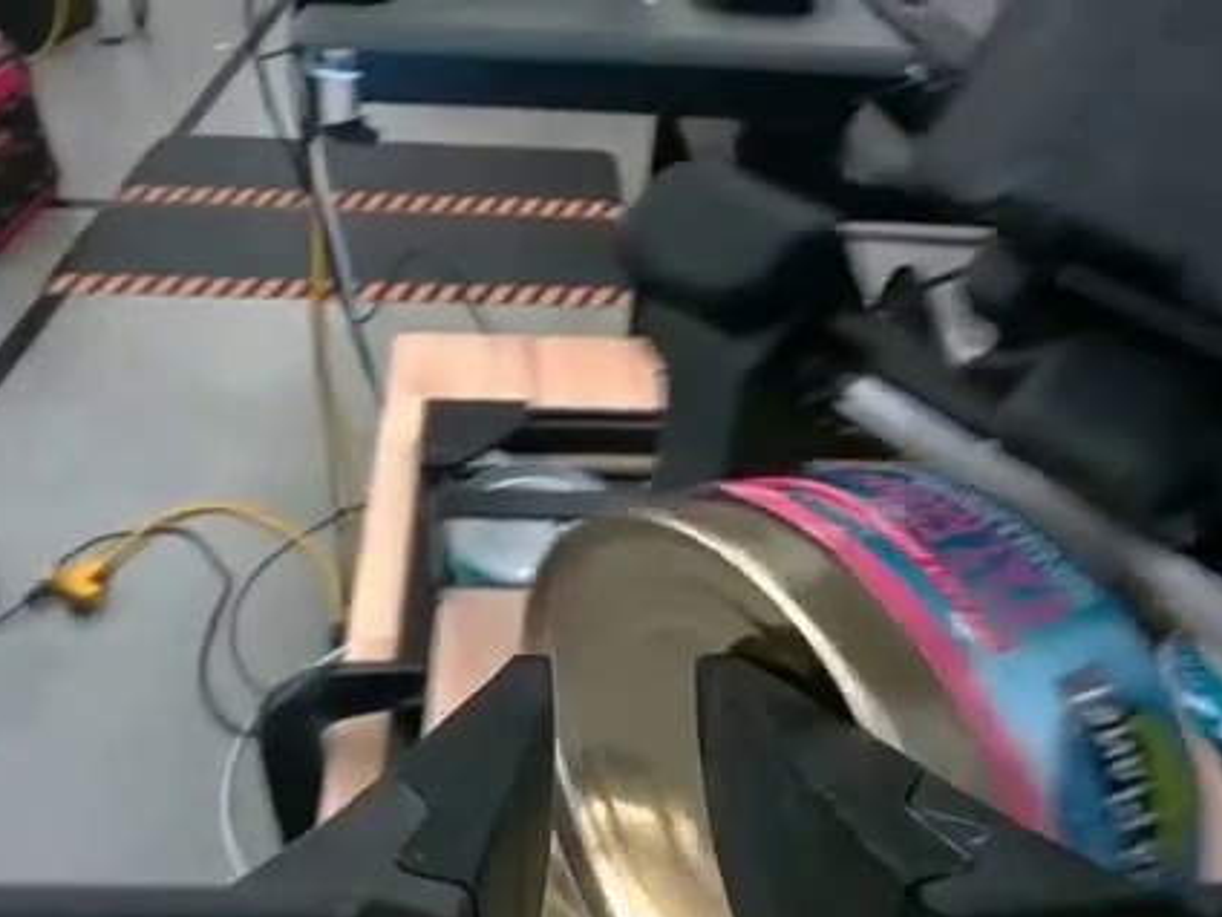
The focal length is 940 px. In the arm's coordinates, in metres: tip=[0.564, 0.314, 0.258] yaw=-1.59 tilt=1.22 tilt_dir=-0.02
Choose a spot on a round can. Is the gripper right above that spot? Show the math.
Round can: at (860, 575)
Spot straight below the gripper: (618, 822)
Error right in the picture ≈ 0.022 m
Error up in the picture ≈ -0.002 m
Picture right, in the arm's axes = (cos(yaw), sin(yaw)) = (cos(-1.59), sin(-1.59)) = (-0.019, -1.000)
Picture up, in the arm's axes = (-sin(yaw), cos(yaw)) = (1.000, -0.019)
Move = error right × picture right + error up × picture up = 0.022 × (-0.019, -1.000) + (-0.002) × (1.000, -0.019) = (-0.002, -0.022) m
New position = tip + move = (0.564, 0.314) + (-0.002, -0.022) = (0.562, 0.292) m
Length of the move = √((-0.002)² + (-0.022)²) = 0.022 m
Lined up (within 0.02 m)? 0.022 ≥ 0.02, so no
